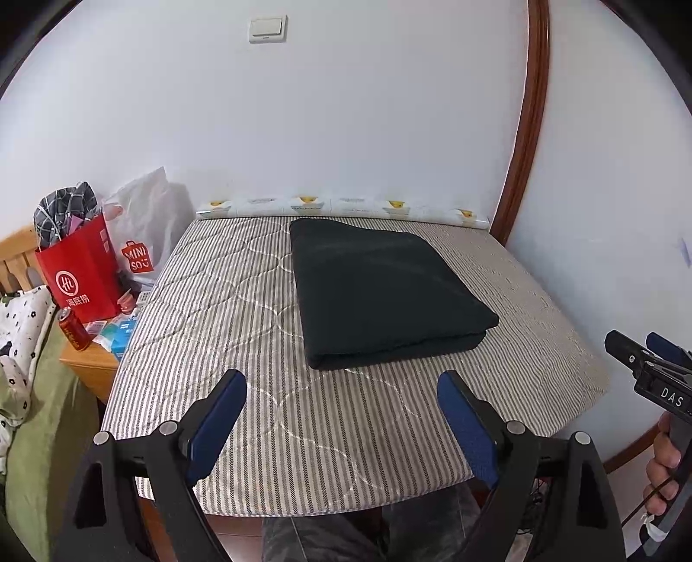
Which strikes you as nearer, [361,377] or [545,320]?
[361,377]

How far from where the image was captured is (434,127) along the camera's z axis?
0.62 m

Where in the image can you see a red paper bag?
(82,276)

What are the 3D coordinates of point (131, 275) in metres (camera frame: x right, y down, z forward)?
(-0.594, -0.049, 0.576)

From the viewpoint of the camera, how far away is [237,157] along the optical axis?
0.61m

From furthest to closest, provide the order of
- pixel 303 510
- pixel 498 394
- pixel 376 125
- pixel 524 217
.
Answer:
1. pixel 524 217
2. pixel 376 125
3. pixel 498 394
4. pixel 303 510

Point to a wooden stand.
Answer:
[93, 368]

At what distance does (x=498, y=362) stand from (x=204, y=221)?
2.459 ft

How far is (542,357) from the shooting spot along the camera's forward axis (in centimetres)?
35.6

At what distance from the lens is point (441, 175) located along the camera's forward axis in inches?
27.72

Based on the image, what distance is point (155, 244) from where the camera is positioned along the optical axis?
0.57 metres

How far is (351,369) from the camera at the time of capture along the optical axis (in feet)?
1.08

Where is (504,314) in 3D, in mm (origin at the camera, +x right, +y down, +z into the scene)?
(321, 42, 441)

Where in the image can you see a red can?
[74,329]

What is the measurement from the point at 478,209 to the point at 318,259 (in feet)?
2.14

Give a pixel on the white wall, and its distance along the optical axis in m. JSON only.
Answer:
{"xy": [346, 121], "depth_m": 0.598}

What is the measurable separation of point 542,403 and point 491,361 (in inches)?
4.54

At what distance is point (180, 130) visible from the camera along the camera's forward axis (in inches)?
20.44

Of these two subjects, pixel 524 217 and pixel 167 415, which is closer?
pixel 167 415

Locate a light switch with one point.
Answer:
[267,28]

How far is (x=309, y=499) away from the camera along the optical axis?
7.79 inches

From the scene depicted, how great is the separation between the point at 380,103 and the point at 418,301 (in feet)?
1.85

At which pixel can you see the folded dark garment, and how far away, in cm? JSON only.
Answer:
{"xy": [384, 294], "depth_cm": 37.5}
